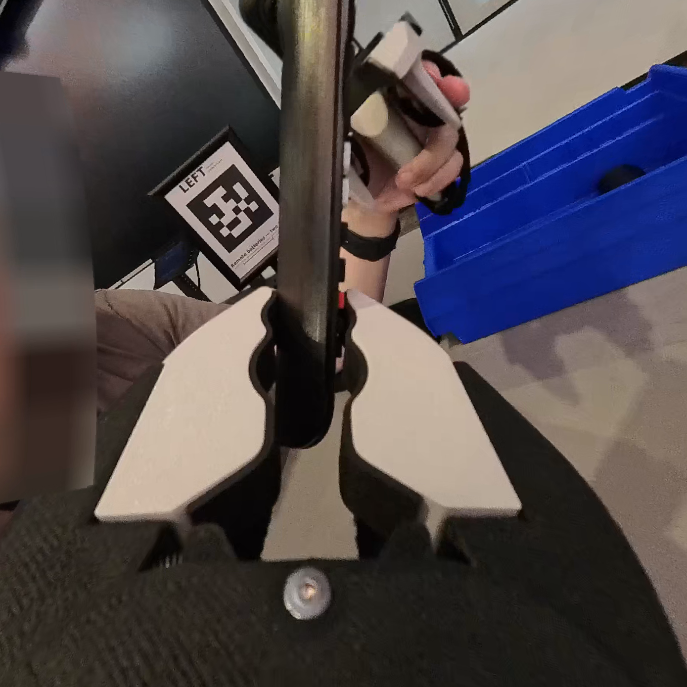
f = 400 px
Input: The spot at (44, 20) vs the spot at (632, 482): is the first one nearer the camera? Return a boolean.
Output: False
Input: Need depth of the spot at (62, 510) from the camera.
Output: 6.3cm.
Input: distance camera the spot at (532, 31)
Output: 215.9cm.
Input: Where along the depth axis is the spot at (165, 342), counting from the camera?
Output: 44.8cm.
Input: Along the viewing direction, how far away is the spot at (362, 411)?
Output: 8.3cm.
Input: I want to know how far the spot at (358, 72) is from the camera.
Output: 22.5cm.
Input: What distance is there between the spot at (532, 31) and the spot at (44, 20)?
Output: 235.4cm.
